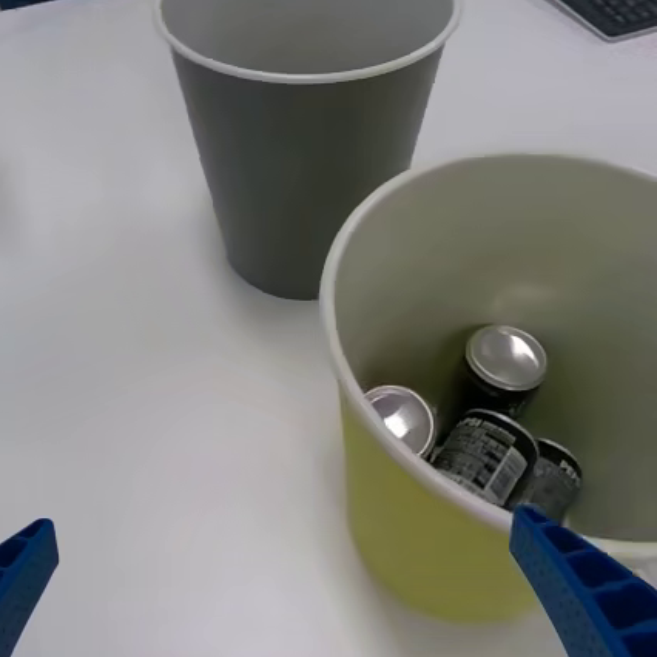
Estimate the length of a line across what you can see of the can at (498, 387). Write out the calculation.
Actual span: about 4.5 cm
Opposite edges: (458, 372), (527, 399)
Span in pixels = sqrt((527 - 458)^2 + (399 - 372)^2) = 74 px
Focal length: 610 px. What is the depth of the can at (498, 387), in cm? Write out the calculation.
Distance = focal length * actual span / span in pixels = 610 * 4.5 / 74 = 37.1 cm
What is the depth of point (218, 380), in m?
0.499
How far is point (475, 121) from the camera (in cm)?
68.6
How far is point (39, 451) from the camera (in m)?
0.461
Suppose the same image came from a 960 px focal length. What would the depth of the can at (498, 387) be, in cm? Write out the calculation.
Distance = focal length * actual span / span in pixels = 960 * 4.5 / 74 = 58.4 cm
